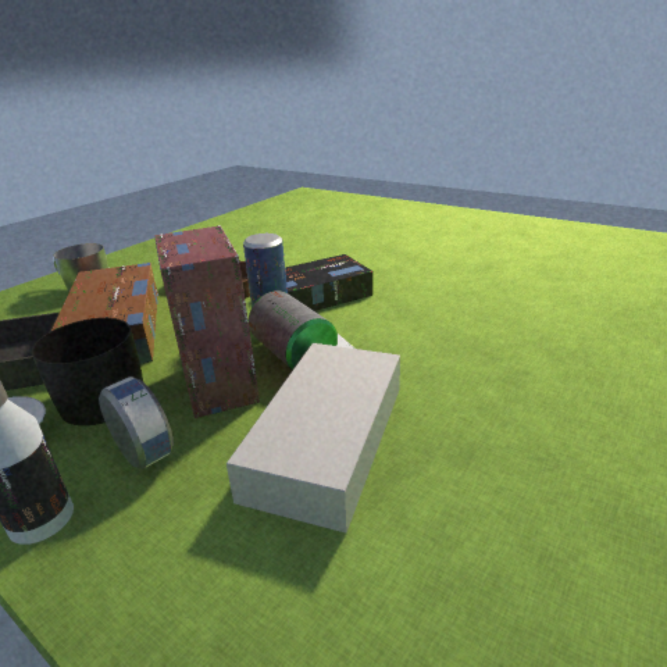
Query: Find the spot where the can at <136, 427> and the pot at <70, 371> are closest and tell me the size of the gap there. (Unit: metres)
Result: 0.03 m
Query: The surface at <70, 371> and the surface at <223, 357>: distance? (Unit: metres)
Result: 0.15 m
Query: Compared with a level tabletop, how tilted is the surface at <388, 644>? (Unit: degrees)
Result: 0 degrees
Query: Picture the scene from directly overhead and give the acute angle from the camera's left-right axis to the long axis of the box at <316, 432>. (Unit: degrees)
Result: 71 degrees
